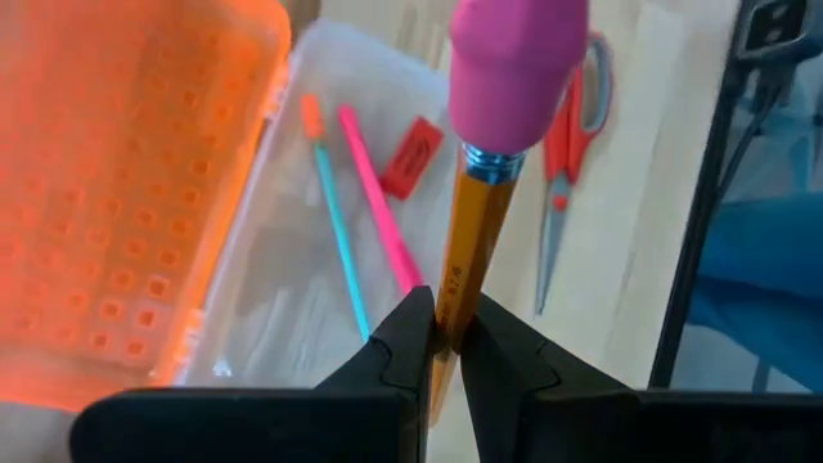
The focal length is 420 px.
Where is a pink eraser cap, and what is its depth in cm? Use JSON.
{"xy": [516, 58], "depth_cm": 4.5}
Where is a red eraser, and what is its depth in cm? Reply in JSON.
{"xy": [412, 157], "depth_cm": 25.7}
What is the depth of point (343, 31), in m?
0.251
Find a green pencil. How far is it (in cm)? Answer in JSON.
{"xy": [337, 232], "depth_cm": 25.5}
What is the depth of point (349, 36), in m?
0.252
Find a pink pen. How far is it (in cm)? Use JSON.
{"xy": [377, 193], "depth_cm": 25.2}
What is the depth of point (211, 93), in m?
0.230
